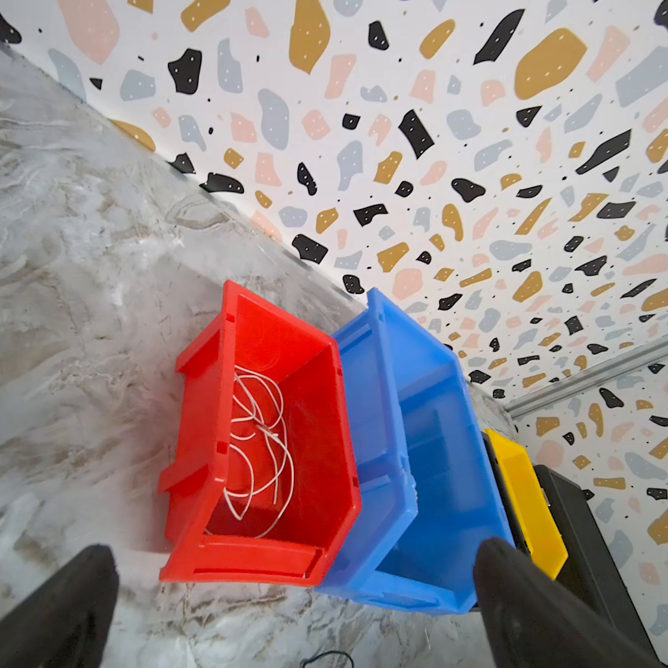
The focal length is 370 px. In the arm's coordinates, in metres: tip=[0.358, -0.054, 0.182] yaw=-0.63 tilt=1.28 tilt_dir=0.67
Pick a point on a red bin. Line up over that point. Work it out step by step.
Red bin: at (339, 440)
Going straight down, the gripper lands at: (79, 625)
Offset right in the picture ~ 0.128 m
Offset up in the picture ~ 0.111 m
Picture right, in the arm's axes = (cos(yaw), sin(yaw)) = (cos(-0.63), sin(-0.63)) = (0.808, -0.589)
Picture up, in the arm's axes = (-sin(yaw), cos(yaw)) = (0.589, 0.808)
Move = offset right * picture right + offset up * picture up = 0.128 * (0.808, -0.589) + 0.111 * (0.589, 0.808) = (0.169, 0.014) m
Goal = tip + move = (0.358, -0.054) + (0.169, 0.014) = (0.527, -0.040) m
Length of the move = sqrt(0.169**2 + 0.014**2) = 0.170 m
Lined up already (within 0.02 m)? 0.170 >= 0.02, so no
